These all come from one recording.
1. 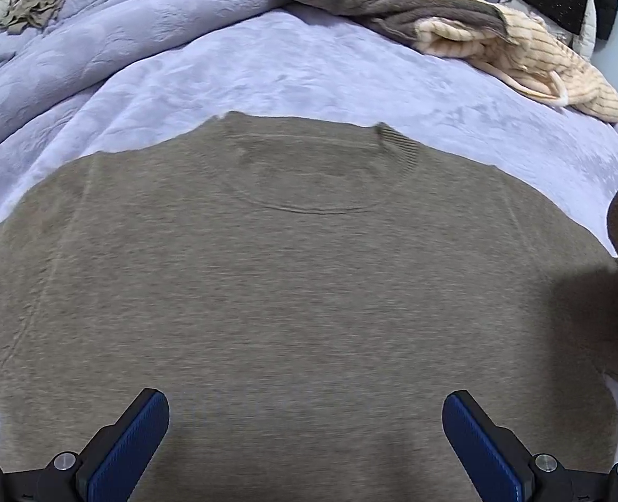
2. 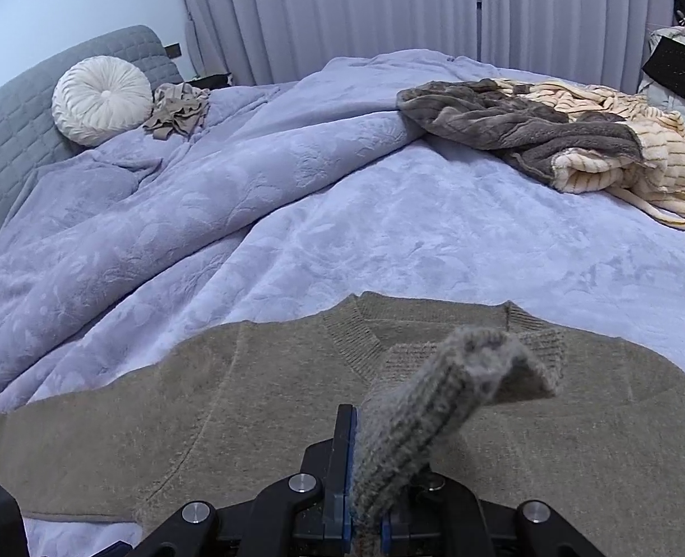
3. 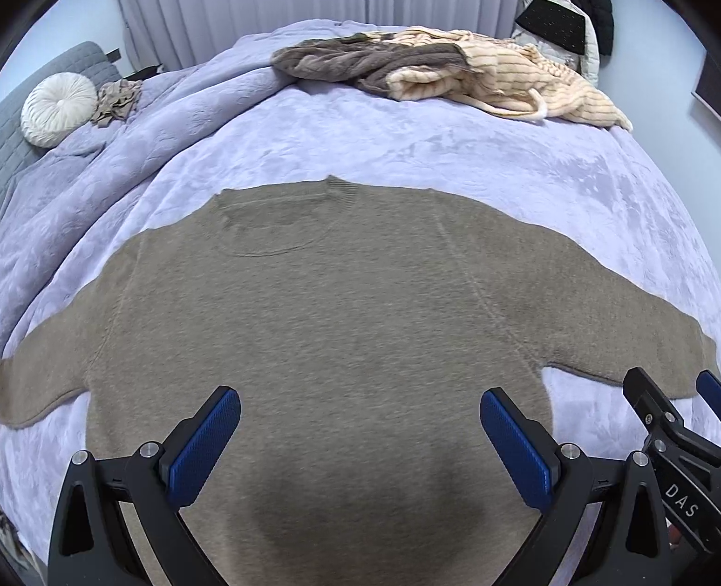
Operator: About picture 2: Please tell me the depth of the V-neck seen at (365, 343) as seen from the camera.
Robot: Looking through the camera, the V-neck seen at (365, 343) is about 0.262 m away.
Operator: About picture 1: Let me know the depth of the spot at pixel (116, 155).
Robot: Relative to the camera, the spot at pixel (116, 155) sits at a depth of 0.212 m.
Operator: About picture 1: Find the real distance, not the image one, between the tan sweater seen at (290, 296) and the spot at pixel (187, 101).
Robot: distance from the tan sweater seen at (290, 296) to the spot at pixel (187, 101) is roughly 0.205 m
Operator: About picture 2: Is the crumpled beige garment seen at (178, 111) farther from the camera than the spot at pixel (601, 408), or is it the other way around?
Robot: Between the crumpled beige garment seen at (178, 111) and the spot at pixel (601, 408), the more distant from the lens is the crumpled beige garment seen at (178, 111).
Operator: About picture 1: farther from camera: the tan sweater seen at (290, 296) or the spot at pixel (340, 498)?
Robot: In terms of distance to the camera, between the tan sweater seen at (290, 296) and the spot at pixel (340, 498) the larger belongs to the tan sweater seen at (290, 296).
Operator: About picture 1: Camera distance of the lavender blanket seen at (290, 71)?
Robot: The lavender blanket seen at (290, 71) has a depth from the camera of 0.296 m.
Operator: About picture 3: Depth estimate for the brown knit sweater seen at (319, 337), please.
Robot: The image puts the brown knit sweater seen at (319, 337) at a depth of 0.213 m.
